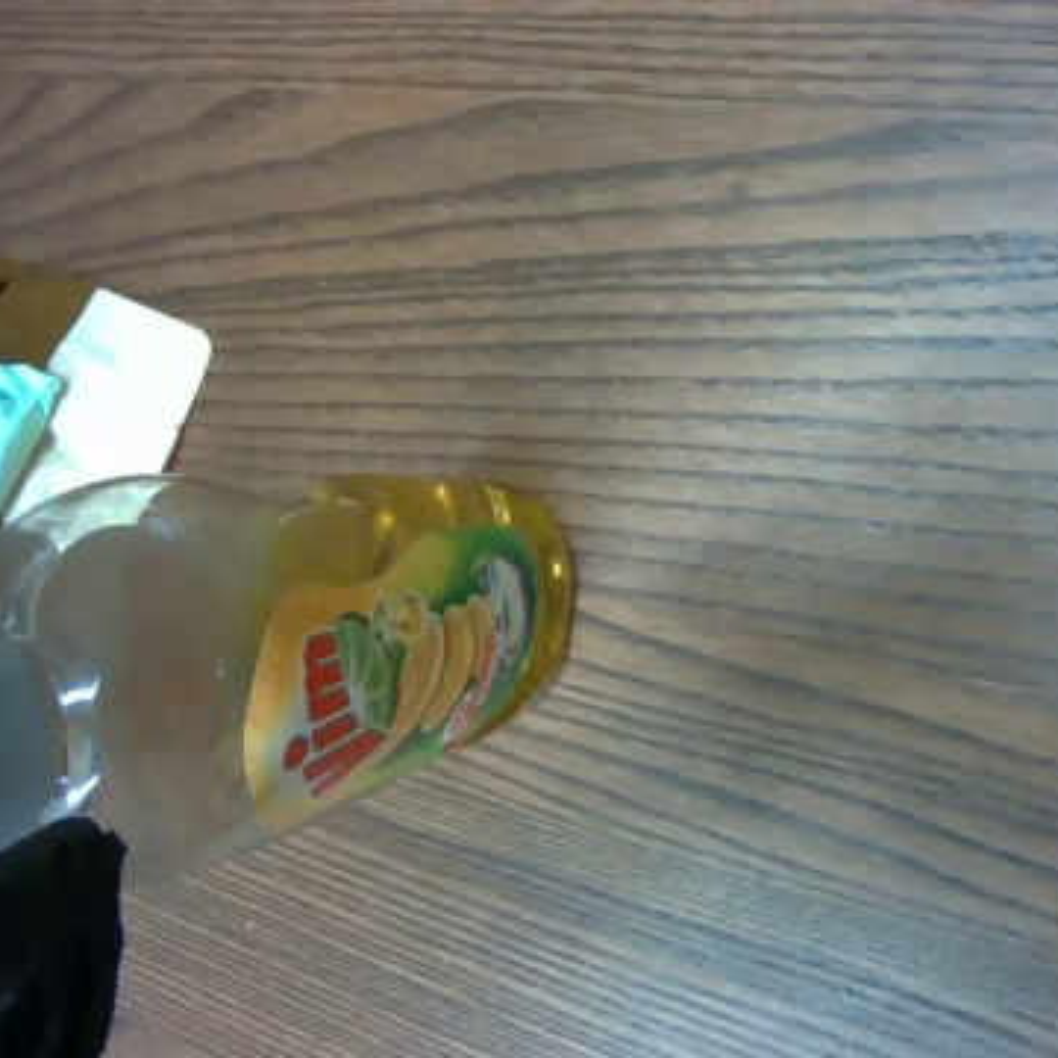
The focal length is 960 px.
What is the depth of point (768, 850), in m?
0.225
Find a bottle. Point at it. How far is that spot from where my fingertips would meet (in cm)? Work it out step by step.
Where the fingertips would meet: pixel (621, 874), depth ≈ 9.5 cm
Bottle: pixel (198, 656), depth ≈ 12.7 cm
Ahead = object depth − fingertip depth = 12.7 − 9.5 = 3.2 cm
Right of the fingertips ≈ -5.7 cm
Down from the fingertips ≈ -1.7 cm
Straight-line distance = √(ahead² + right² + down²) = √(3.2² + (-5.7)² + (-1.7)²) = 6.8 cm
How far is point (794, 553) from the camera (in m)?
0.220
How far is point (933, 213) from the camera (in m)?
0.207
